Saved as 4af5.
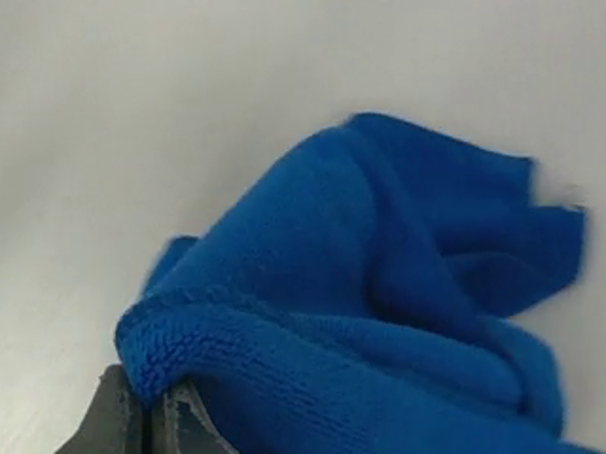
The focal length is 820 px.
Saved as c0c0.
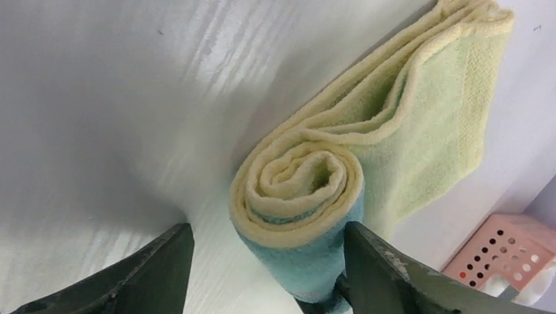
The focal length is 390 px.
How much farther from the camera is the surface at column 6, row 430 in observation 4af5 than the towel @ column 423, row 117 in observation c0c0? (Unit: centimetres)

20.8 cm

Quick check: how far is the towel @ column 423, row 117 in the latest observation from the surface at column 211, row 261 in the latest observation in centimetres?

around 11.5 cm

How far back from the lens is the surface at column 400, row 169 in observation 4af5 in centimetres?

around 40.1 cm

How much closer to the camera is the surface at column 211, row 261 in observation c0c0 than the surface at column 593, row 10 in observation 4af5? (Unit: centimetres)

27.2 cm

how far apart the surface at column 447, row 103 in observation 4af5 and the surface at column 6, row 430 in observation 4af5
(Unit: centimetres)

around 27.3 cm

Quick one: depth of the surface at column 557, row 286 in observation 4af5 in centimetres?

around 40.5 cm

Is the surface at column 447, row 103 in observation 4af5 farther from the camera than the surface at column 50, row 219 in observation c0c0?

yes

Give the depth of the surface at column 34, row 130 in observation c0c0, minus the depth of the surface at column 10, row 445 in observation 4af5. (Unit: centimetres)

-28.8 cm

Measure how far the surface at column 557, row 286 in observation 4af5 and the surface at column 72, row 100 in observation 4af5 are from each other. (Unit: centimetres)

around 25.6 cm

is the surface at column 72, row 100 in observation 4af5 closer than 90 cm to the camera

yes

